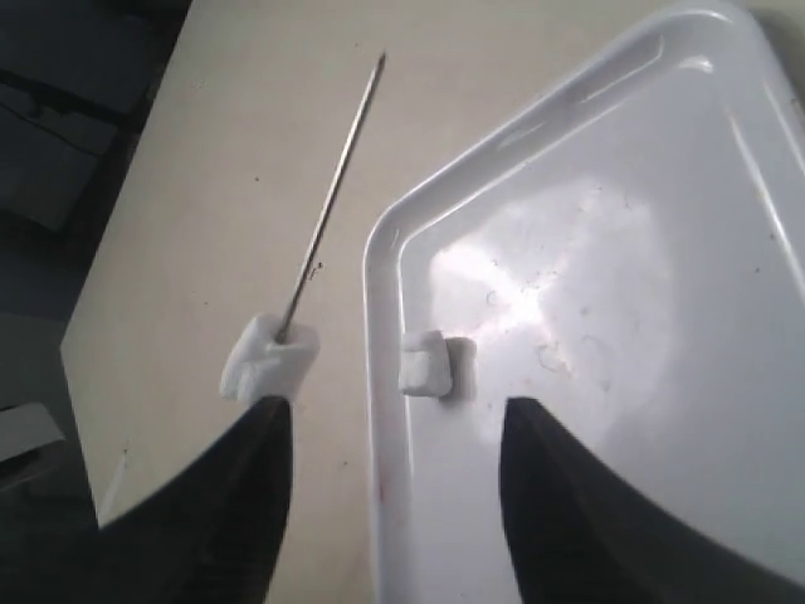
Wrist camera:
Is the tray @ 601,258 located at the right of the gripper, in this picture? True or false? True.
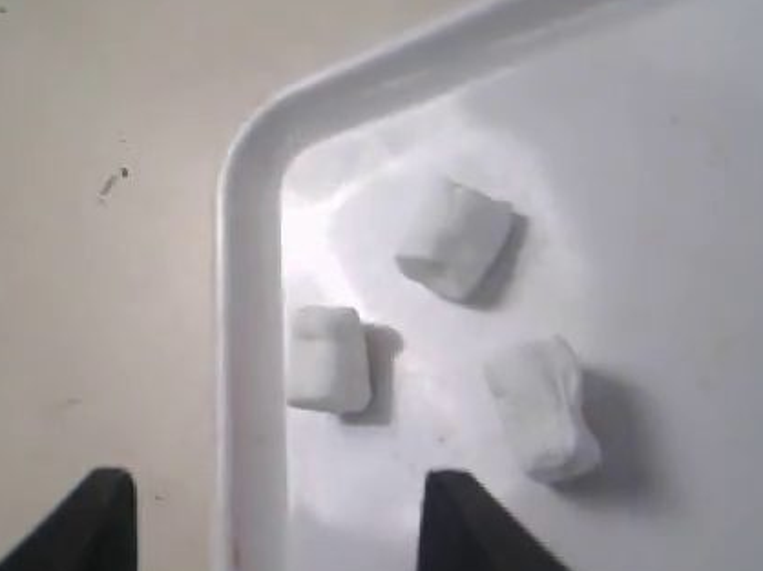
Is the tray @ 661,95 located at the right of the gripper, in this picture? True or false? True.
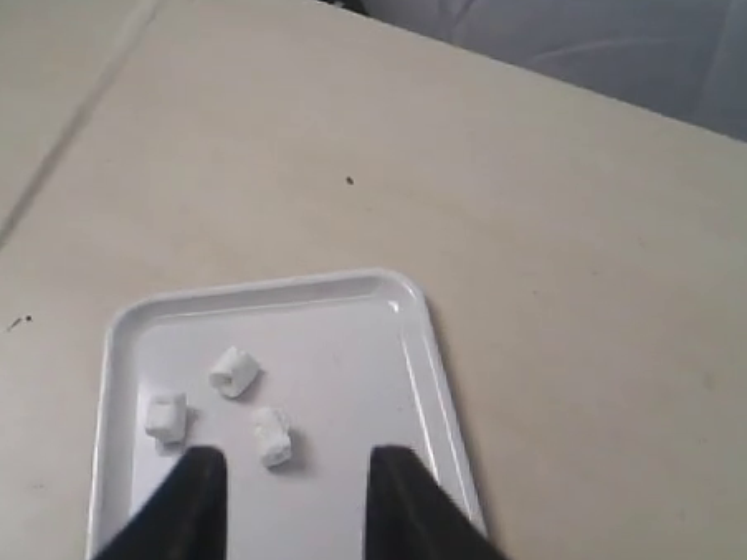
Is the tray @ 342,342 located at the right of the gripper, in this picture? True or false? True.
